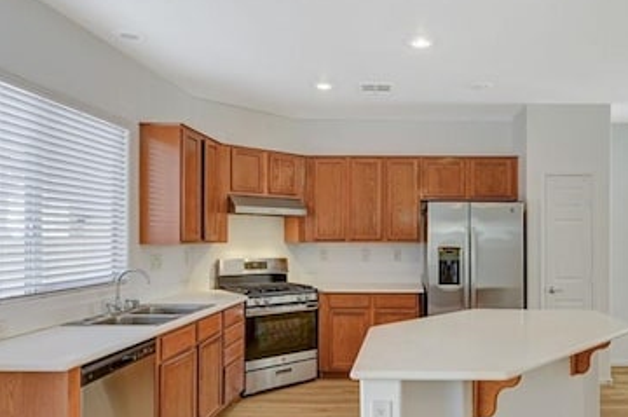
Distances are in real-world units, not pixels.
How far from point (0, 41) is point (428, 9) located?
2.19 metres

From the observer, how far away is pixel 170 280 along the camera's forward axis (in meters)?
4.55

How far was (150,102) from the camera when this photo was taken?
14.4 ft

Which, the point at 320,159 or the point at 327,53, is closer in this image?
the point at 327,53

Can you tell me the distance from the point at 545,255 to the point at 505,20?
2.62 meters

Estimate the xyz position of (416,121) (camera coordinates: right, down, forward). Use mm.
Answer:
(1168, -970, 5640)

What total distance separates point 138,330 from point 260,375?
6.48 ft

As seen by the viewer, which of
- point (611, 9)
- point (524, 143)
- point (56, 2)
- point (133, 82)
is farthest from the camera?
point (524, 143)

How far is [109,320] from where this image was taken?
11.4 ft

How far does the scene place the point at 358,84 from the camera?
437 cm

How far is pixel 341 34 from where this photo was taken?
3.26 m

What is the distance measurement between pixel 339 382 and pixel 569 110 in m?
3.49

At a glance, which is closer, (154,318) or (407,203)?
(154,318)

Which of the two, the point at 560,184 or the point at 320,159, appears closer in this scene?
the point at 560,184

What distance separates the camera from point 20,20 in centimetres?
304

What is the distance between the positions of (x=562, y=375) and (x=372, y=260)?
3113 millimetres

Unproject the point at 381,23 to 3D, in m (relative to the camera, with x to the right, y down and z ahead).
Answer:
(0.42, -1.09, 3.05)

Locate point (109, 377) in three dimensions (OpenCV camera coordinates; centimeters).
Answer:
(-96, 82, 263)

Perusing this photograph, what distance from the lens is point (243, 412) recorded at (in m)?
4.26

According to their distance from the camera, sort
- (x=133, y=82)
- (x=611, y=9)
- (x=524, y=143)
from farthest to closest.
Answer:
(x=524, y=143)
(x=133, y=82)
(x=611, y=9)

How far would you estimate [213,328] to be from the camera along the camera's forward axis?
3.94 m

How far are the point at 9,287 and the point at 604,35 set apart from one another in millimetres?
3687

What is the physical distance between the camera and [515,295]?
463 cm
